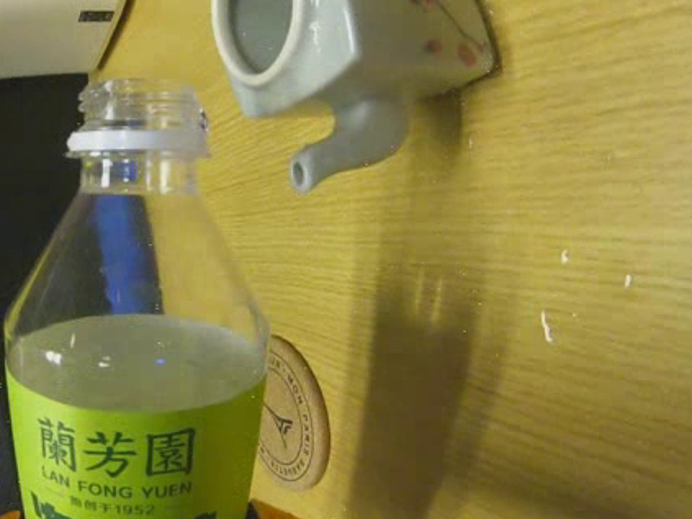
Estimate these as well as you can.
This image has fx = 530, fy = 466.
1. If you stretched a string from the point at 573,285 straight to the point at 246,323, how long would it be? Reply in plain English.
Roughly 10.1 centimeters in a straight line.
2. how far away is the point at 314,306 from the camera in this shot
Reply in plain English.
The camera is 26.1 centimeters from the point at 314,306.
3. What is the distance between the camera and the point at 539,139? Reply in plain English.
15.1 centimeters.
4. Calculate the distance from the point at 539,139 to the point at 125,133. Reply in plain English.
They're about 11.9 centimeters apart.
5. The point at 125,133 — depth? Reply in plain English.
I'd say 9.7 centimeters.
